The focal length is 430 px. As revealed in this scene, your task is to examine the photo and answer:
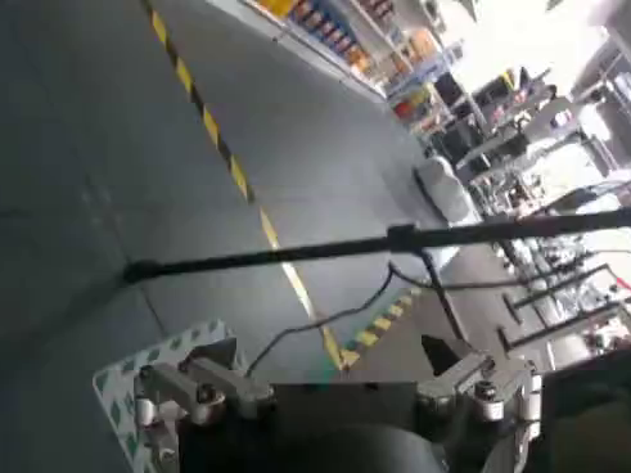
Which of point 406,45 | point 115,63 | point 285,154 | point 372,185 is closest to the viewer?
point 115,63

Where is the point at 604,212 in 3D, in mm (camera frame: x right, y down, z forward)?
(283, -23, 414)

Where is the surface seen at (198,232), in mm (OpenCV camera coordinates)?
(-267, -10, 969)

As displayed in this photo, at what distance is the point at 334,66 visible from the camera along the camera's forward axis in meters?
2.95

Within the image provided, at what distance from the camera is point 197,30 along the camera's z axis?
1601 millimetres

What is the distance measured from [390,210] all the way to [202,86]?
1.41 meters

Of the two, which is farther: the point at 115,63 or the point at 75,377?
the point at 115,63

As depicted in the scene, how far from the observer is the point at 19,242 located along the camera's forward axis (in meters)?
0.62

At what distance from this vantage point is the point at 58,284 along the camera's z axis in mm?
631

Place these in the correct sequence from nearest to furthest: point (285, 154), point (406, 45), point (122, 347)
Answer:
1. point (122, 347)
2. point (285, 154)
3. point (406, 45)

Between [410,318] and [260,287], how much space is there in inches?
36.93

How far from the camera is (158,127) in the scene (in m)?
1.06

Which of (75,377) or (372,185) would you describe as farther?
(372,185)

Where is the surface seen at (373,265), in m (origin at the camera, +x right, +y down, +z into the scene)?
(0.239, 0.120, 1.770)

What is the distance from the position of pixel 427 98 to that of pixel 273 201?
3749 millimetres

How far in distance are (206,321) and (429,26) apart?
3282mm

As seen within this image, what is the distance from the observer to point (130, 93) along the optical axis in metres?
1.04

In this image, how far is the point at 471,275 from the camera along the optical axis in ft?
11.59

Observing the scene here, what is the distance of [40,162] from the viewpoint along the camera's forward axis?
0.72 meters

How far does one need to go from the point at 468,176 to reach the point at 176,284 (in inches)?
135.60

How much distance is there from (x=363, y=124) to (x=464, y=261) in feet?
4.69

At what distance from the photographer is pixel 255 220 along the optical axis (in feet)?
3.94

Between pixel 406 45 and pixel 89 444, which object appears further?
pixel 406 45
